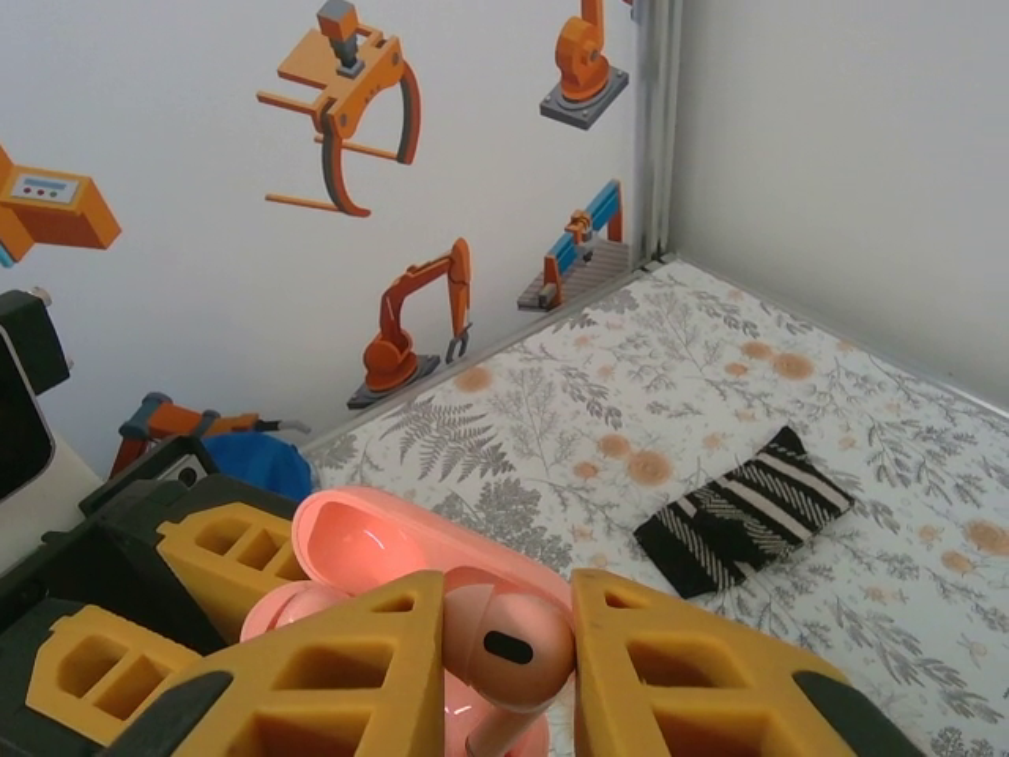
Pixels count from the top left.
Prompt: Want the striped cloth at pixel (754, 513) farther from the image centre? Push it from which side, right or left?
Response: left

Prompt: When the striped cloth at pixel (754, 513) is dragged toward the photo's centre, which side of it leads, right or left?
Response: left

